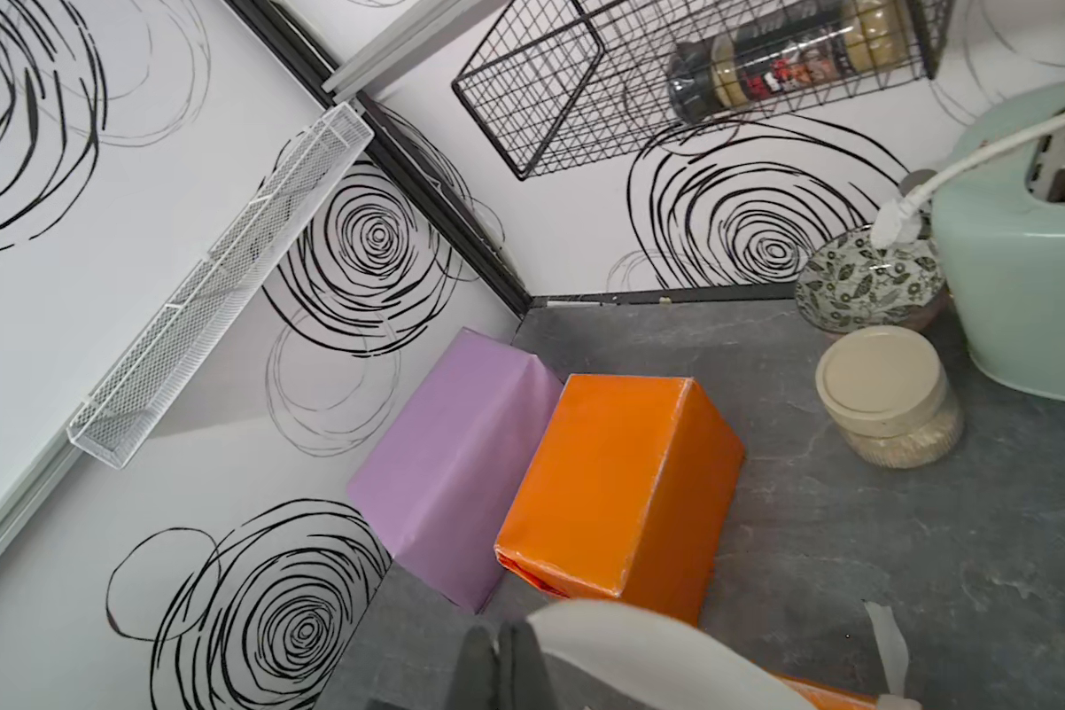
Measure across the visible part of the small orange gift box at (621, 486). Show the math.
True span ≈ 16.9 cm
Edge pixels: (532, 461), (724, 515)
Span in the image = sqrt((724 - 532)^2 + (515 - 461)^2) = 199 px
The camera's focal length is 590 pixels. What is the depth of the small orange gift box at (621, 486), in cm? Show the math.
Distance = focal length * true span / span in the image = 590 * 16.9 / 199 = 50.1 cm
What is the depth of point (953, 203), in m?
0.37
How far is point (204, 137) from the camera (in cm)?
71.9
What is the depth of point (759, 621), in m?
0.45
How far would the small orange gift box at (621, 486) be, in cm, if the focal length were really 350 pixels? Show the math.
Distance = focal length * true span / span in the image = 350 * 16.9 / 199 = 29.7 cm
